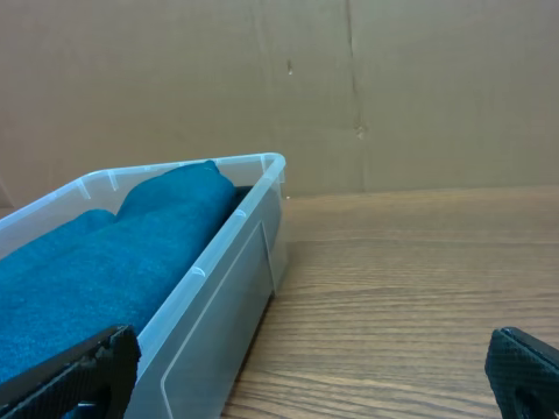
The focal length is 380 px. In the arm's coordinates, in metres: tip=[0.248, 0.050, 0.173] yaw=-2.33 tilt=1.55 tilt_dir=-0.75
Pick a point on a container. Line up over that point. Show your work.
Container: at (195, 338)
Spot straight below the gripper: below the picture
Error right in the picture ≈ -0.094 m
Error up in the picture ≈ 0.114 m
Picture right, in the arm's axes = (cos(yaw), sin(yaw)) = (cos(-2.33), sin(-2.33)) = (-0.688, -0.725)
Picture up, in the arm's axes = (-sin(yaw), cos(yaw)) = (0.725, -0.688)
Move = error right * picture right + error up * picture up = -0.094 * (-0.688, -0.725) + 0.114 * (0.725, -0.688) = (0.147, -0.010) m
Goal = tip + move = (0.248, 0.050) + (0.147, -0.010) = (0.395, 0.040) m
Distance to move = sqrt(0.147^2 + (-0.010)^2) = 0.147 m
Lined up before moving (within 0.02 m)? 0.147 >= 0.02, so no
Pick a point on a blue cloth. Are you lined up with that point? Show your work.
Blue cloth: at (89, 279)
Spot straight below the gripper: below the picture
Error right in the picture ≈ -0.163 m
Error up in the picture ≈ 0.136 m
Picture right, in the arm's axes = (cos(yaw), sin(yaw)) = (cos(-2.33), sin(-2.33)) = (-0.688, -0.725)
Picture up, in the arm's axes = (-sin(yaw), cos(yaw)) = (0.725, -0.688)
Move = error right * picture right + error up * picture up = -0.163 * (-0.688, -0.725) + 0.136 * (0.725, -0.688) = (0.211, 0.025) m
Goal = tip + move = (0.248, 0.050) + (0.211, 0.025) = (0.459, 0.075) m
Distance to move = sqrt(0.211^2 + 0.025^2) = 0.212 m
Lined up (within 0.02 m)? 0.212 >= 0.02, so no
